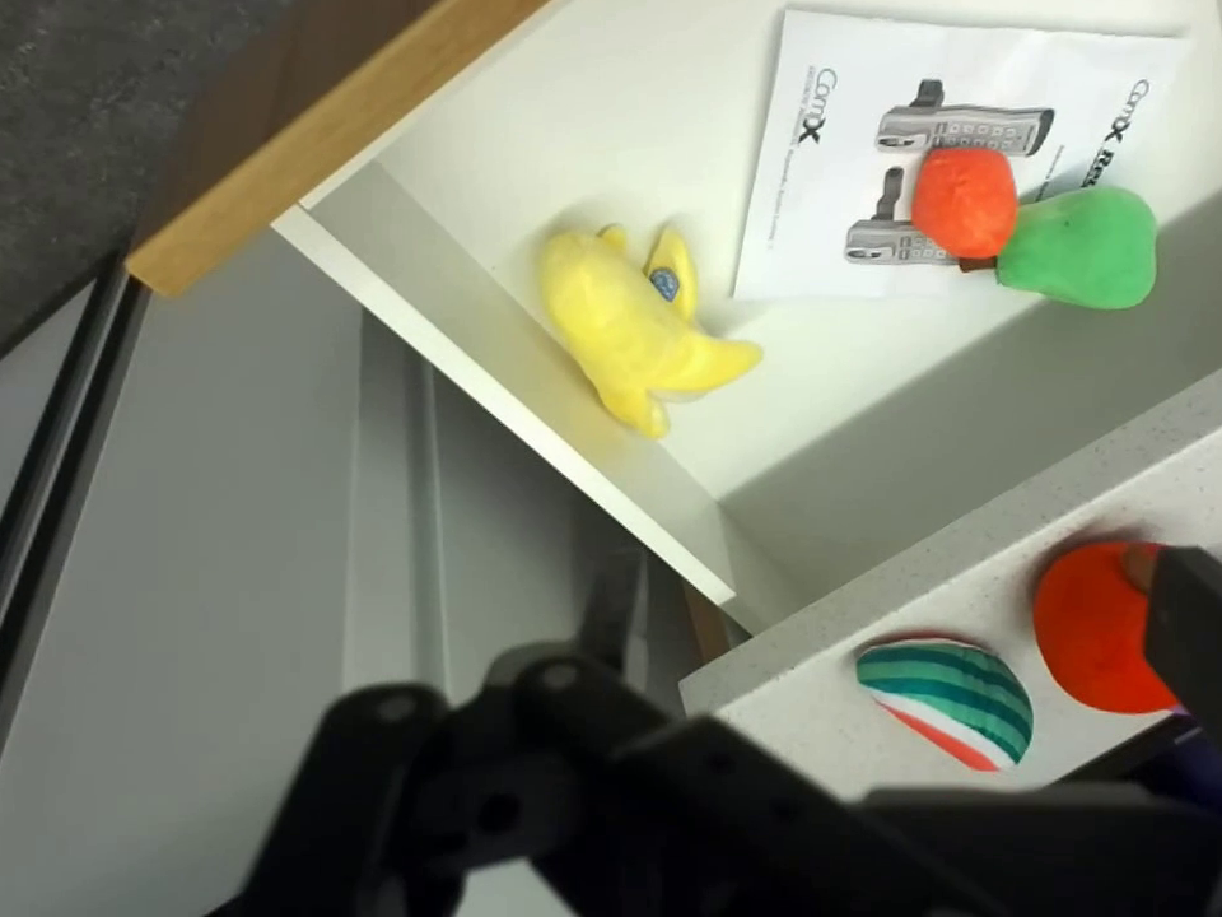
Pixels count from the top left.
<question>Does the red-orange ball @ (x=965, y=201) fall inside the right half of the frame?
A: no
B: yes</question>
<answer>B</answer>
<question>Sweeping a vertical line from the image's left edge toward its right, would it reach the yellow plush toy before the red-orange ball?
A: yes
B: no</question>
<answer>A</answer>
